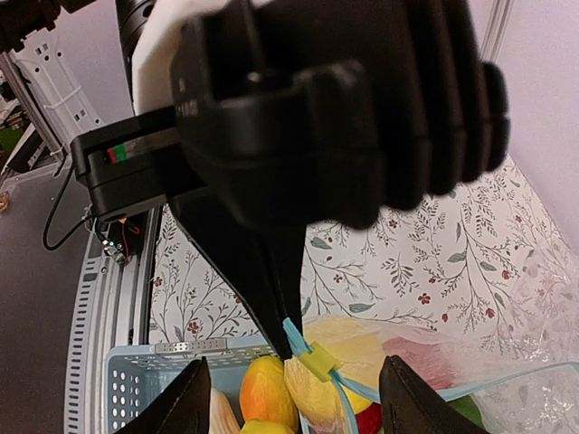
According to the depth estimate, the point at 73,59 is 462 millimeters from the camera.
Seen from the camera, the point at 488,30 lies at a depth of 499 millimeters.
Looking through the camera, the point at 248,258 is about 100 millimeters away.
